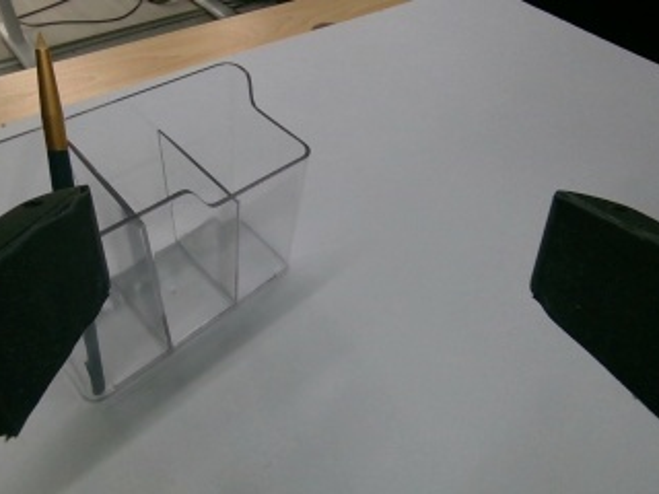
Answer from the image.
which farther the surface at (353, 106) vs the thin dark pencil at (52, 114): the surface at (353, 106)
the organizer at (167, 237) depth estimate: 15.6 centimeters
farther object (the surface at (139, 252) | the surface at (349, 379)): the surface at (349, 379)
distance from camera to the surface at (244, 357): 22.2 centimeters
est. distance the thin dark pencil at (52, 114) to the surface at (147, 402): 12.9 centimeters
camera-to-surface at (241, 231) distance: 19.2 centimeters
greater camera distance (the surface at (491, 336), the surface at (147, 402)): the surface at (491, 336)
